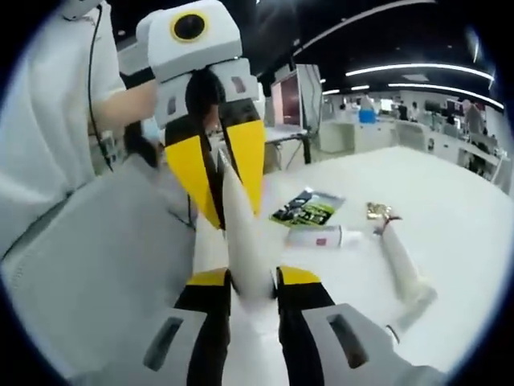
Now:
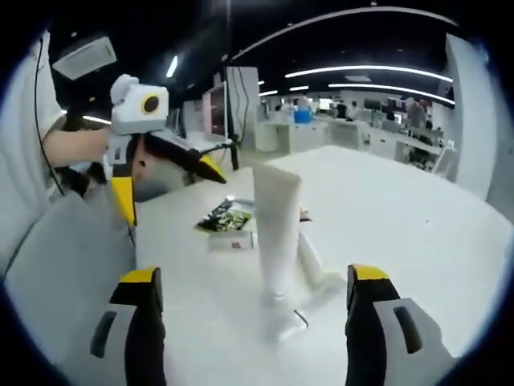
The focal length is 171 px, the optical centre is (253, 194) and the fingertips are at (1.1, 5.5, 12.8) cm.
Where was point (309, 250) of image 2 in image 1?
[402, 253]
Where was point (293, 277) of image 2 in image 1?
[382, 283]
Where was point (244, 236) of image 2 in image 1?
[330, 231]
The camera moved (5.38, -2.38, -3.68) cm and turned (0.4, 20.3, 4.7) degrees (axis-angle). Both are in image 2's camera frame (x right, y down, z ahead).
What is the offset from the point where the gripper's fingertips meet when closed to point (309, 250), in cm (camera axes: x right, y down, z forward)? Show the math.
Same point in image 1: (402, 253)
Lens distortion: too large to triangulate
Depth by eye: about 24.7 cm
Right of the camera: about 8.7 cm
Down from the camera: about 8.8 cm
From the fingertips = (right, down, depth) - fingertips = (8.7, 8.8, 24.7) - (1.1, 5.5, 12.8) = (7.6, 3.3, 11.9) cm
Between the fingers? no
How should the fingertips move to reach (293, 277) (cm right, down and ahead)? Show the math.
Same point in image 1: (382, 283)
Lens distortion: too large to triangulate
Depth by eye: about 24.4 cm
Right of the camera: about 6.3 cm
Down from the camera: about 13.1 cm
From the fingertips = (right, down, depth) - fingertips = (6.3, 13.1, 24.4) - (1.1, 5.5, 12.8) = (5.2, 7.6, 11.6) cm
Between the fingers? no
